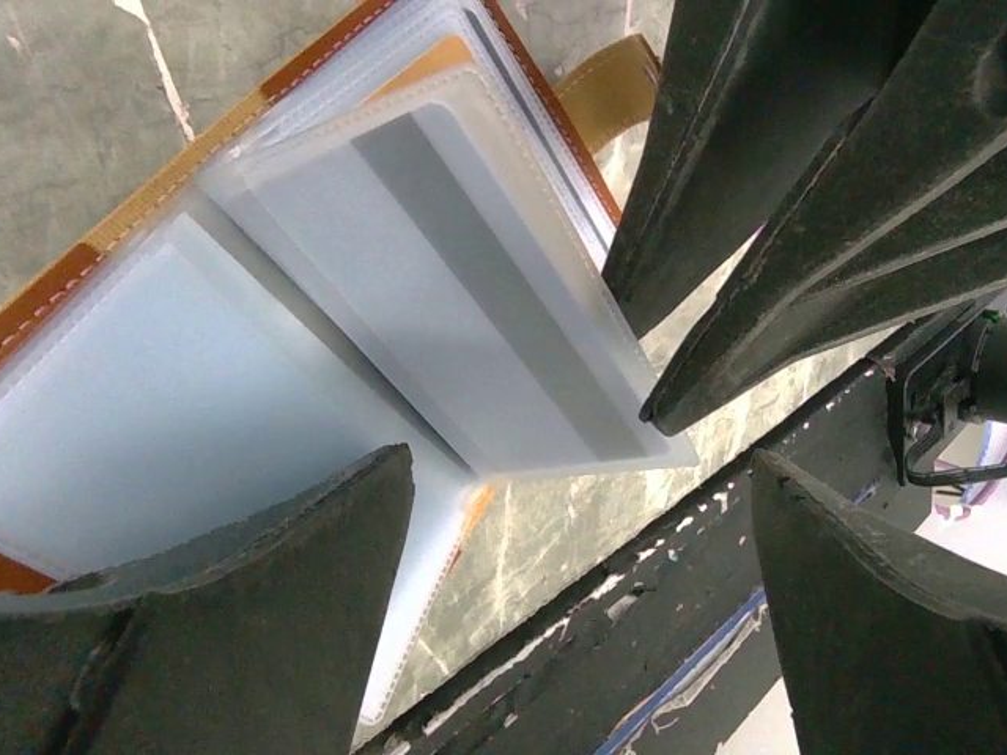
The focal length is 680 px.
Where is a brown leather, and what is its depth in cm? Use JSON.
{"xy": [606, 90], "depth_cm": 17.5}
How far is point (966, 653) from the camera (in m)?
0.060
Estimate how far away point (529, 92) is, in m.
0.167
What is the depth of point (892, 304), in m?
0.124
